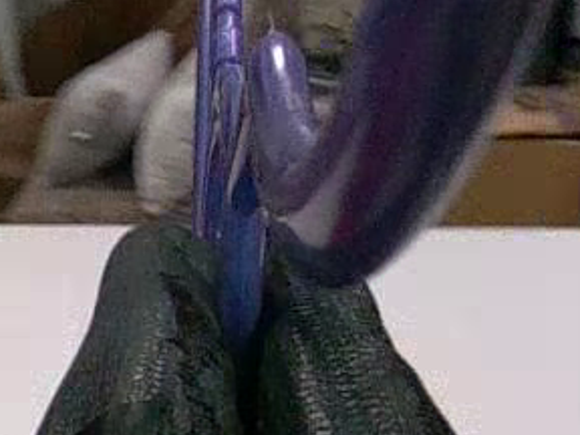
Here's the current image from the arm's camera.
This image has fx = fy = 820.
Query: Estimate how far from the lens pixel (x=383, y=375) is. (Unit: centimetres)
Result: 6.9 centimetres.
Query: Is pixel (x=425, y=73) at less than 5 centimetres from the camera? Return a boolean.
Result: False
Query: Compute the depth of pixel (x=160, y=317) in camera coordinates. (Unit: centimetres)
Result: 7.0 centimetres.
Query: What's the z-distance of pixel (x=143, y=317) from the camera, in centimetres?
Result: 6.9 centimetres.
